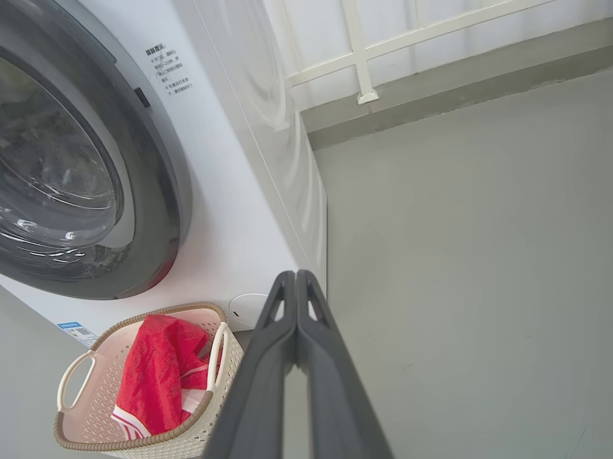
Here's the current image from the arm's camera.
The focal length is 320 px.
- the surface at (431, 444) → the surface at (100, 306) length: 0.575 meters
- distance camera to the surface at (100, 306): 0.555 meters
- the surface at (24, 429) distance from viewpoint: 0.586 meters
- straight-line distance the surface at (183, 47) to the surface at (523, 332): 0.542 meters
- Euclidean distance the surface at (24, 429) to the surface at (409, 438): 0.759 meters
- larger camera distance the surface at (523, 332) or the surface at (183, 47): the surface at (523, 332)
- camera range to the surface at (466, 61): 1.070 meters
